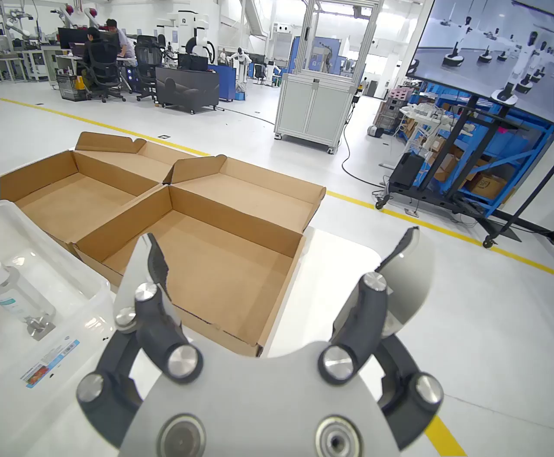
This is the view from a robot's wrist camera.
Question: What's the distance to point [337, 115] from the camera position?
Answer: About 219.3 cm from the camera.

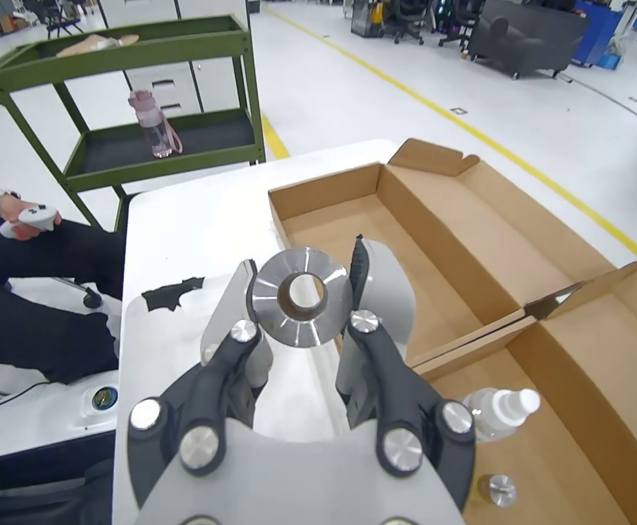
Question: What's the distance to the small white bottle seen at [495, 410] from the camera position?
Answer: About 19.4 cm from the camera.

